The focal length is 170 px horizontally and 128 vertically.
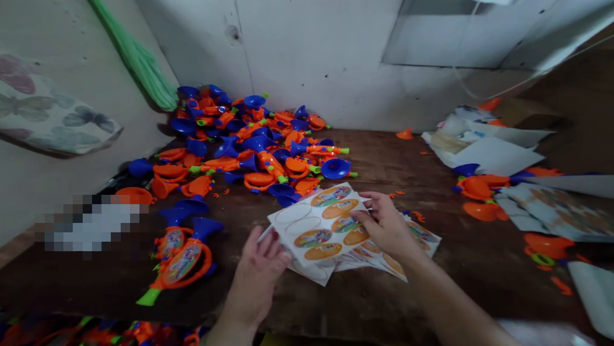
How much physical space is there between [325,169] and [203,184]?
0.322 metres

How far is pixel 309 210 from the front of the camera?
0.291 m

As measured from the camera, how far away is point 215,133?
2.206 feet

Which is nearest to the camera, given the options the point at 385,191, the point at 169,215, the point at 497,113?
the point at 169,215

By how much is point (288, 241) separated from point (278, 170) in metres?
0.221

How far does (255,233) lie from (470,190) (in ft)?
1.941

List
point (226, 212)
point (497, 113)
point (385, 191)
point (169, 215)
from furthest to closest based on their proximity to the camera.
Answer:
point (497, 113) > point (385, 191) > point (226, 212) > point (169, 215)

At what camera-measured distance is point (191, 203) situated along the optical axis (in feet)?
1.273

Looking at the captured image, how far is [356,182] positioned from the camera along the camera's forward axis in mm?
524

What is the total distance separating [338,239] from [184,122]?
69.1cm

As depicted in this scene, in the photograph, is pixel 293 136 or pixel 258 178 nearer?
pixel 258 178

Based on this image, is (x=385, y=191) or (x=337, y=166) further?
(x=385, y=191)

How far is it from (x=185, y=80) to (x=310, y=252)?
869 mm

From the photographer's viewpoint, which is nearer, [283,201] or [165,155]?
[283,201]

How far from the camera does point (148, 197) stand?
43.2cm

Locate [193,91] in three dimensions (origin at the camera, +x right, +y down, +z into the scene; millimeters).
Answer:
(-415, -395, 633)

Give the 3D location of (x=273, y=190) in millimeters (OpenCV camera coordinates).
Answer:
(-86, 60, 444)

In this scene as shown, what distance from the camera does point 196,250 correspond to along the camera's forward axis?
301mm

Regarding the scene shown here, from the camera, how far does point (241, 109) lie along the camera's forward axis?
2.125 feet

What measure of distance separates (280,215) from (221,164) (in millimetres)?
246

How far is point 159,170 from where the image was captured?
1.558 ft

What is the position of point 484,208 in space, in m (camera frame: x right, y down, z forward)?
(0.440, 0.115, 0.439)

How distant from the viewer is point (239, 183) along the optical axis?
1.593ft
